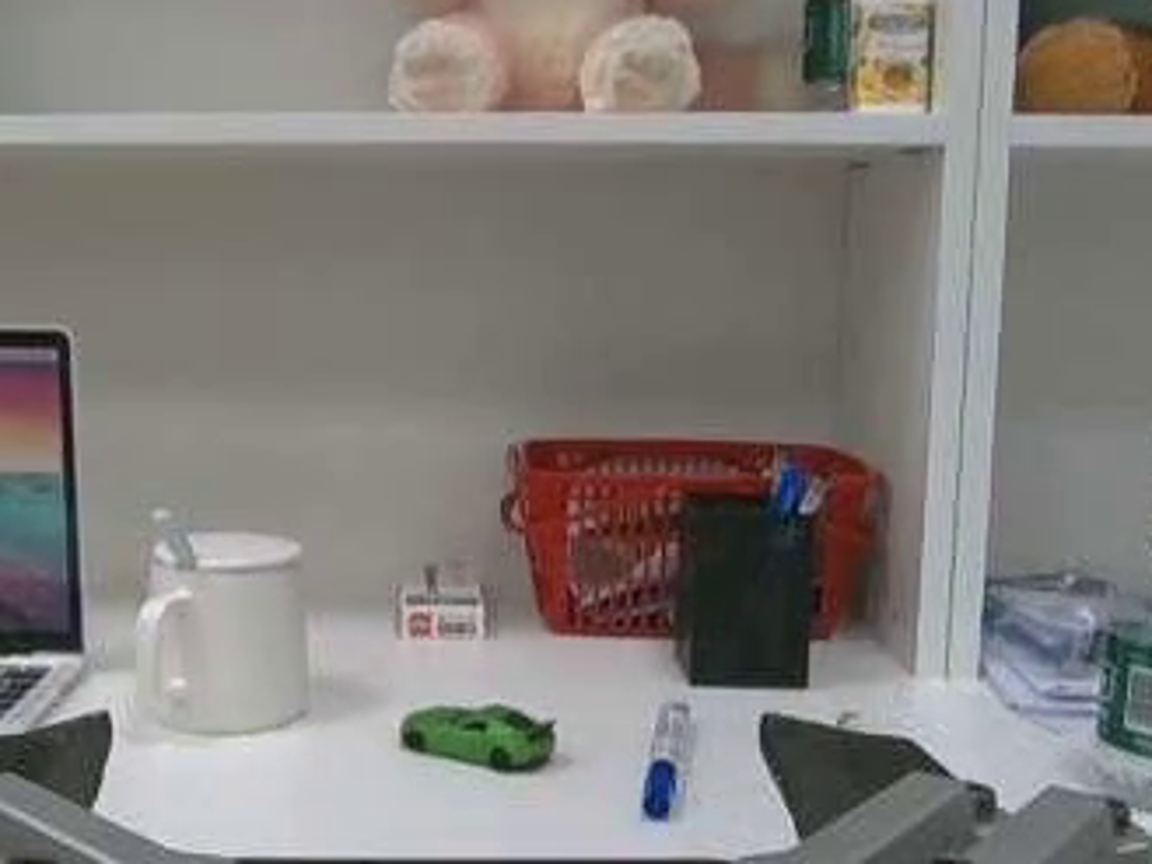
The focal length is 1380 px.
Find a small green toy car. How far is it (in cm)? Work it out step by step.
Pixel: (502, 739)
Endpoints: (408, 715), (551, 751)
Size in the image = √((551 - 408)² + (751 - 715)²) = 147 px
True size ≈ 8.0 cm
Depth = focal length × true size / size in the image = 1380 × 8.0 / 147 = 75.1 cm
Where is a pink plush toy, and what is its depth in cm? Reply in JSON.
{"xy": [554, 5], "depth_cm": 91.0}
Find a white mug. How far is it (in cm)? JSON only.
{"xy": [222, 624], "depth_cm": 73.4}
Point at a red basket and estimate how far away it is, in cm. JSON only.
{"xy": [593, 505], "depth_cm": 91.0}
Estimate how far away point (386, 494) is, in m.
1.107
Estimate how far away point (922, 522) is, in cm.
84.0
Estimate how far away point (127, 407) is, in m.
1.116
